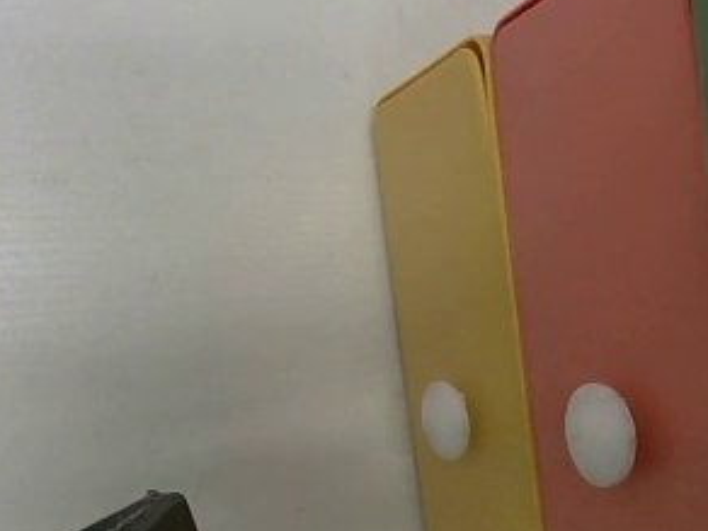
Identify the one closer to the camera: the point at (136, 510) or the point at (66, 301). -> point at (136, 510)
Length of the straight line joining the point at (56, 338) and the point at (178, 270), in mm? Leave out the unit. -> 37
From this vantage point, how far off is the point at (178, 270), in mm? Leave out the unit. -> 273
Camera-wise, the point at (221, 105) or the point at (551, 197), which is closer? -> point at (551, 197)
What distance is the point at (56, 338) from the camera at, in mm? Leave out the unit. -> 260
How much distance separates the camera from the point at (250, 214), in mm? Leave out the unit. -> 282
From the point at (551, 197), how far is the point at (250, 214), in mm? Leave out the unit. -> 104
